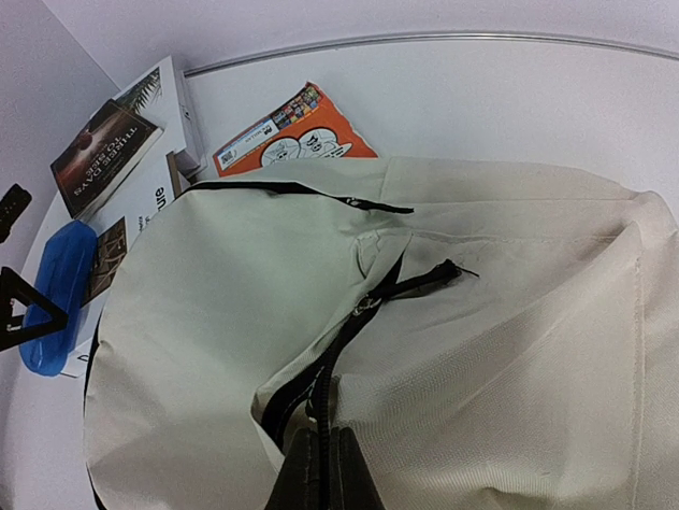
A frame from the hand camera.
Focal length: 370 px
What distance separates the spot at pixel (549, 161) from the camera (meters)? 0.272 m
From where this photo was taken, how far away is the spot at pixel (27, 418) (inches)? 12.5 in
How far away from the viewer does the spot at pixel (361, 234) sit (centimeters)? 23.8 cm
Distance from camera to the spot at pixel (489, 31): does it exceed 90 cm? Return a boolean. False
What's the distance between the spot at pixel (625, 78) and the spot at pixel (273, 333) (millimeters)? 428 mm
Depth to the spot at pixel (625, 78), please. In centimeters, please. 28.5 cm
